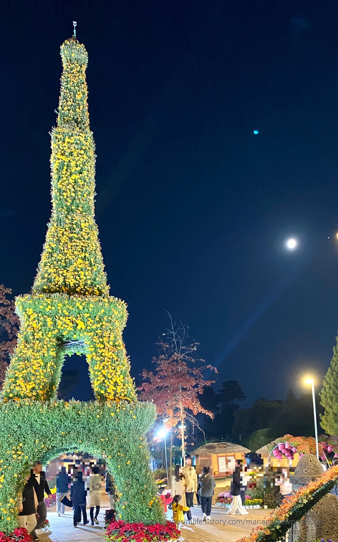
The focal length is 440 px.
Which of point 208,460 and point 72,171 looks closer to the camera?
point 72,171

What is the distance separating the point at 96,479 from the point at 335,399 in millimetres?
23980

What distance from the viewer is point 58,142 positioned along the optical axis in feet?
32.0

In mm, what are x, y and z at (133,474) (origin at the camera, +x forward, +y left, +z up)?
(7996, 640, -3700)

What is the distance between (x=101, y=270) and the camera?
31.2ft

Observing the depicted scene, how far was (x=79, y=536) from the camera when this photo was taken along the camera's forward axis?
33.4 ft

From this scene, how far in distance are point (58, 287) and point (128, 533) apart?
4.67m

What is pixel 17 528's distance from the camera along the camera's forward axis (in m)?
7.46

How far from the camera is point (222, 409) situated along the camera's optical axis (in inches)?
2498

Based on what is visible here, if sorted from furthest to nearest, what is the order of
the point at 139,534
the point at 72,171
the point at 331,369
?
the point at 331,369 → the point at 72,171 → the point at 139,534

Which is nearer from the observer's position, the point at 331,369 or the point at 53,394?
the point at 53,394

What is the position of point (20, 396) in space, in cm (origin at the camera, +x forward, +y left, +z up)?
(793, 267, -226)

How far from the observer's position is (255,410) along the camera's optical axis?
153 feet

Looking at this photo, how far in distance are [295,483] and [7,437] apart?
250 inches

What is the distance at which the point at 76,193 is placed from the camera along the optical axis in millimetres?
9664

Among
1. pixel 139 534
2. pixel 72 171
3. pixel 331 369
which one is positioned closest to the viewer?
pixel 139 534

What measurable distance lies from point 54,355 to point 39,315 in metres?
0.81

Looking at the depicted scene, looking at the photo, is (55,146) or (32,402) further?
(55,146)

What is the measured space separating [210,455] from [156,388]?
4.46 m

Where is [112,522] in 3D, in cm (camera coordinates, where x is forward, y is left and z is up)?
(830, 106, -474)

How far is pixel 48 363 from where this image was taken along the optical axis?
828 centimetres

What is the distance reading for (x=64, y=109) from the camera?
10.2 metres

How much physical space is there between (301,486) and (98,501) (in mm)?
5916
